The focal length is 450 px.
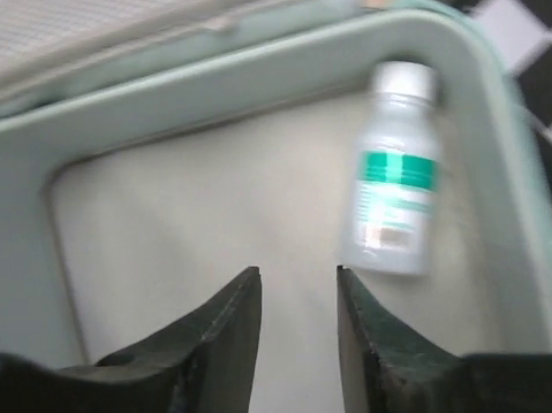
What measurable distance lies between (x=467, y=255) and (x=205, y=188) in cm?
15.1

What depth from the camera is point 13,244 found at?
25.3cm

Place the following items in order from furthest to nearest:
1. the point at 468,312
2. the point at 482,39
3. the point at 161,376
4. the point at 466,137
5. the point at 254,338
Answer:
1. the point at 468,312
2. the point at 466,137
3. the point at 482,39
4. the point at 254,338
5. the point at 161,376

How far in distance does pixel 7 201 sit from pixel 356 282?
212mm

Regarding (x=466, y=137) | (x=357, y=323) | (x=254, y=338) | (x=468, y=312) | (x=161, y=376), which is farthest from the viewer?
(x=468, y=312)

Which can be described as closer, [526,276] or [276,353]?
[526,276]

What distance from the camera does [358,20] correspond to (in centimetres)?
17.8

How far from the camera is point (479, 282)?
9.17 inches

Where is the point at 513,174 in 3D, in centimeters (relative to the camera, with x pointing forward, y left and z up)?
(16.6, -9.1, 1.2)

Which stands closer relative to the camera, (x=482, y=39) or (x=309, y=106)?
(x=482, y=39)

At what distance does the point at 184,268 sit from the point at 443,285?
14.6 centimetres

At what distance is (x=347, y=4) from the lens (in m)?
0.177

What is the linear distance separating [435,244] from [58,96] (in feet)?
0.636

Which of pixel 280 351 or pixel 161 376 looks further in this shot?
pixel 280 351

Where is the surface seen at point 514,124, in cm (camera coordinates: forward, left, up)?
(16.6, -9.1, 3.1)

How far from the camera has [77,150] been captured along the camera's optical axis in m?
0.255

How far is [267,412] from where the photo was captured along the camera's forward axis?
0.255 metres

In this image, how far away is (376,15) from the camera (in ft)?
0.579

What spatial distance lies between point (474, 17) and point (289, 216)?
5.61 inches

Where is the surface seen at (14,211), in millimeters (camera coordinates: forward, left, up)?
(260, 143, -3)

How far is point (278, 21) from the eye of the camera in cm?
18.0

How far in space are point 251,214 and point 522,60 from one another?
165 millimetres

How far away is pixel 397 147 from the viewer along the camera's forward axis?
209mm
